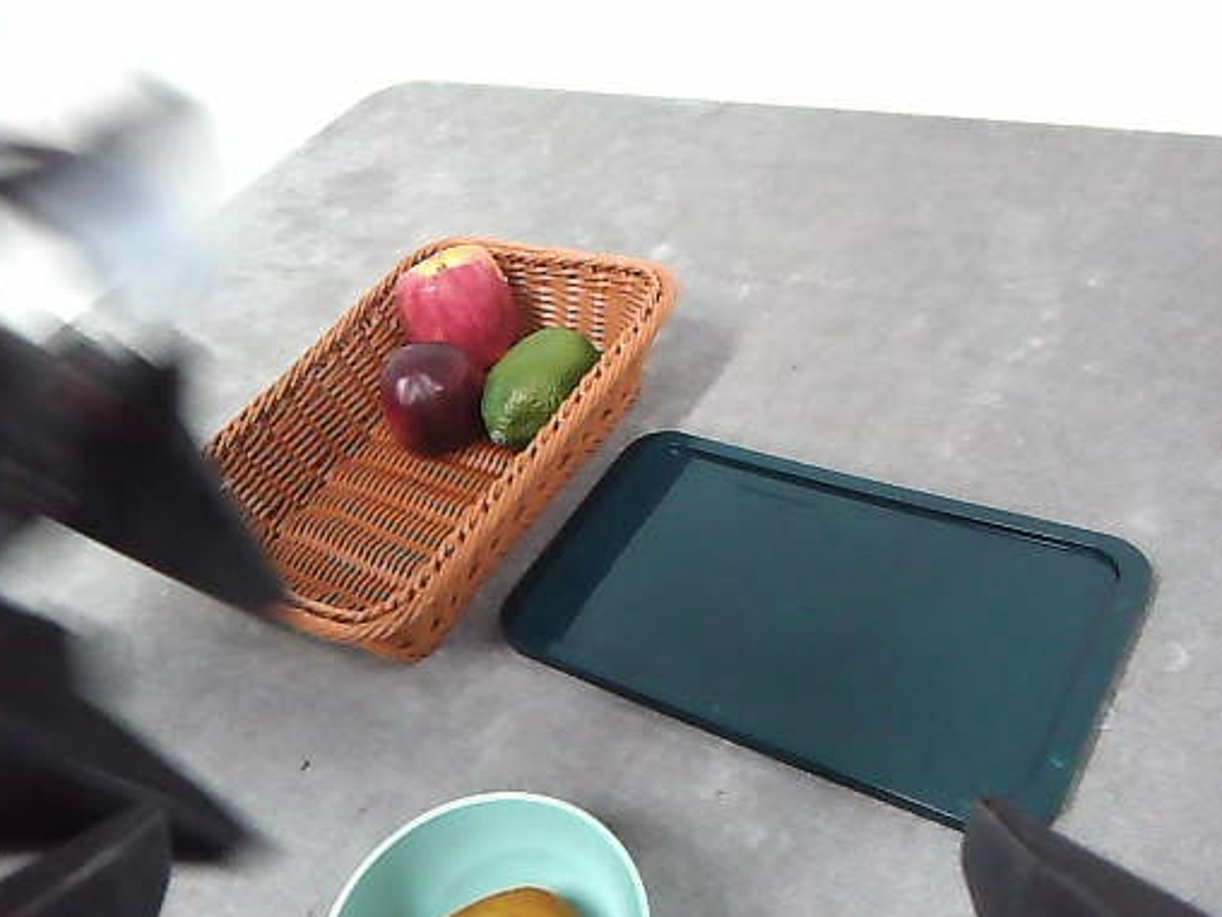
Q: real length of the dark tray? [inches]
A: about 10.7 inches
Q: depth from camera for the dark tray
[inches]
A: about 19.8 inches
